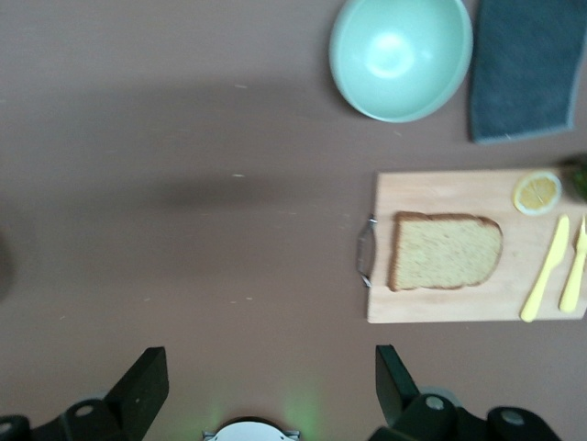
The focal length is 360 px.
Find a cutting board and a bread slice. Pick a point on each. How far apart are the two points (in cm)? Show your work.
Cutting board: at (480, 193), depth ~ 45.7 cm
Bread slice: at (451, 250), depth ~ 48.2 cm
Offset across the image ~ 8.0 cm
Depth offset = 48.2 - 45.7 = 2.5 cm
Distance = sqrt(offset across the image**2 + depth offset**2) = sqrt(8.0**2 + 2.5**2) = 8.4 cm
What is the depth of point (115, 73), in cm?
40.5
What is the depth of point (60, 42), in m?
0.39
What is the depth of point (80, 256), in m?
0.51
